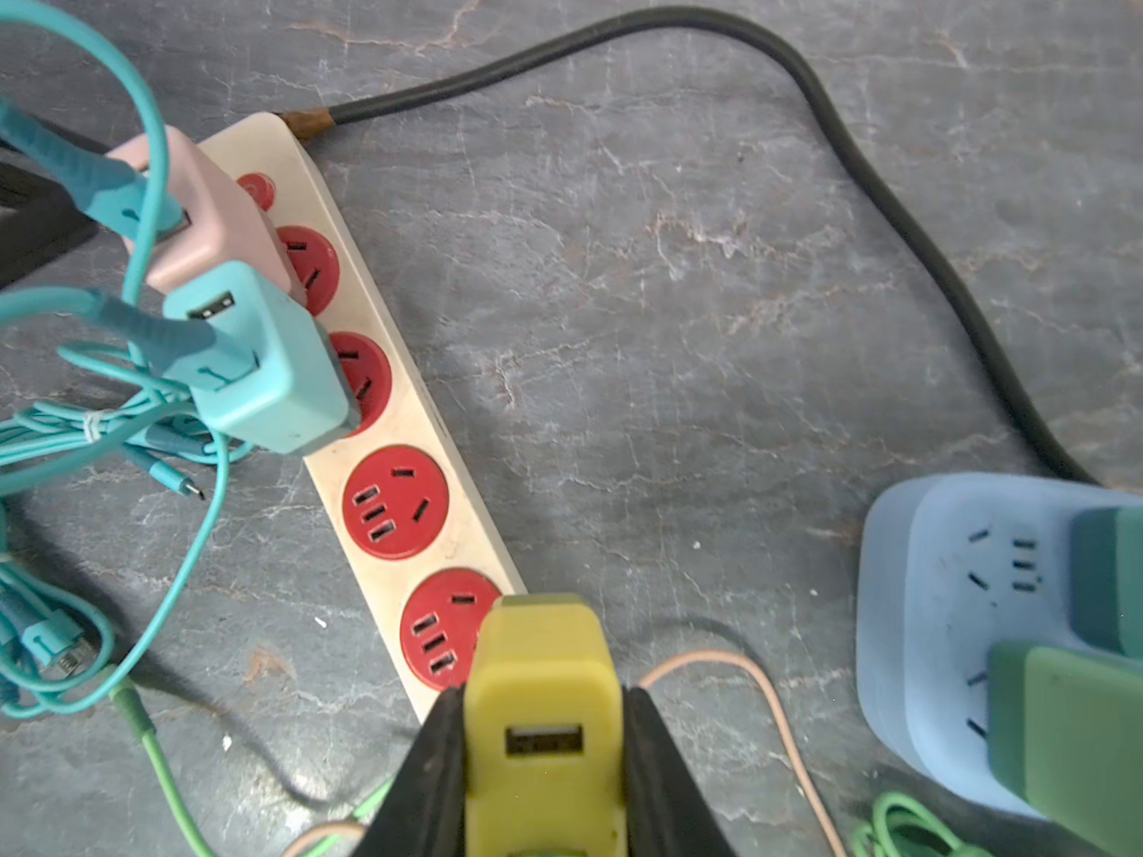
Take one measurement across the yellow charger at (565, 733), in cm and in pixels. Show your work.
Physical span ≈ 2.5 cm
Edge pixels: (465, 735), (622, 733)
Apparent span = sqrt((622 - 465)^2 + (735 - 733)^2) = 157 px
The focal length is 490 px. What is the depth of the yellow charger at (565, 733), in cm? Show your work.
Depth = focal length * physical span / apparent span = 490 * 2.5 / 157 = 7.8 cm
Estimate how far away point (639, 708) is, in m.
0.085
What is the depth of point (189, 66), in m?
0.233
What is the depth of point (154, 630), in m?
0.171
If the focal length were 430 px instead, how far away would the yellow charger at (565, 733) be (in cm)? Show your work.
Depth = focal length * physical span / apparent span = 430 * 2.5 / 157 = 6.8 cm
